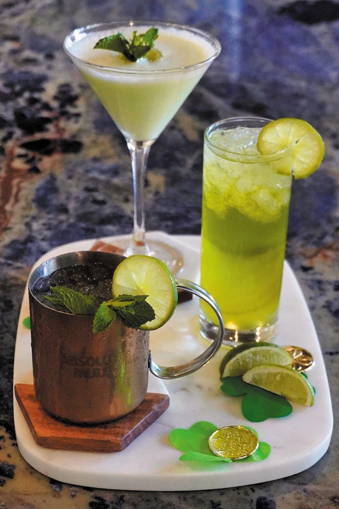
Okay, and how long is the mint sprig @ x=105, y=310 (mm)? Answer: My estimate is 74 mm.
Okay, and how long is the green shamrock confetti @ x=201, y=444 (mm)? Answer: My estimate is 70 mm.
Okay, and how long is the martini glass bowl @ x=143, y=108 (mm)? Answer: My estimate is 202 mm.
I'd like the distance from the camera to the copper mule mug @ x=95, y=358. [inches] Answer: The copper mule mug @ x=95, y=358 sits about 27.7 in away.
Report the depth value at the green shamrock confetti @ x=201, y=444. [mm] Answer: About 728 mm.
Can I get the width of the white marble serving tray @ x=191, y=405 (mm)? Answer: My estimate is 220 mm.
